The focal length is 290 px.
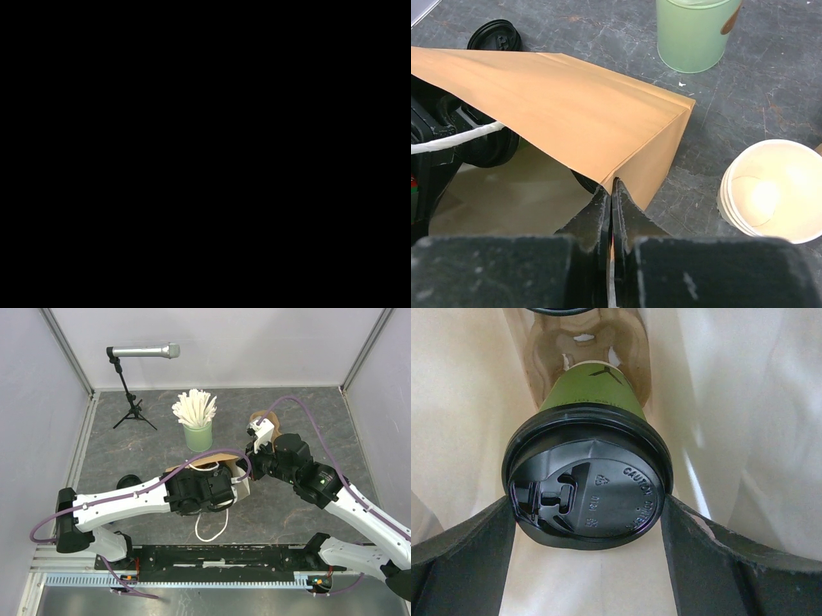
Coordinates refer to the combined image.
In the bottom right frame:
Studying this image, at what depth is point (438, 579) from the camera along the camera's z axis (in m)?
0.066

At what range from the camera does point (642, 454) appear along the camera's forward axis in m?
0.125

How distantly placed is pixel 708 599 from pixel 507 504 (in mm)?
87

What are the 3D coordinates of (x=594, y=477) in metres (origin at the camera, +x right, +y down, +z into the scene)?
(-0.010, 0.007, 0.129)

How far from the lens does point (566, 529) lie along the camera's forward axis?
14.7 cm

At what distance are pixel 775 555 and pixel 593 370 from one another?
0.149m

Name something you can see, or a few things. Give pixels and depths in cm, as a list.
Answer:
- green cup [588,483]: 13.1 cm

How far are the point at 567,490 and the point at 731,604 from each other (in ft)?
0.264

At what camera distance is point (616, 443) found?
0.119m

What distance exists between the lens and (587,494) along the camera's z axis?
13.5 centimetres

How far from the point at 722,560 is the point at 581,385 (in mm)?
115

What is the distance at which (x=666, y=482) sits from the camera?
0.140 metres

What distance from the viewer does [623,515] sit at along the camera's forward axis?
14.4cm

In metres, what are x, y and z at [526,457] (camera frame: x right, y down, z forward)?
(-0.039, -0.002, 0.119)

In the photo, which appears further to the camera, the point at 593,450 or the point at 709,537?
the point at 593,450

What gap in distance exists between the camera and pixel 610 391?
0.153m

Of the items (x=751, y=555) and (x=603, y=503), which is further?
(x=603, y=503)

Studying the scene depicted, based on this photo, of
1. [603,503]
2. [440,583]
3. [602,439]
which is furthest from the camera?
[603,503]
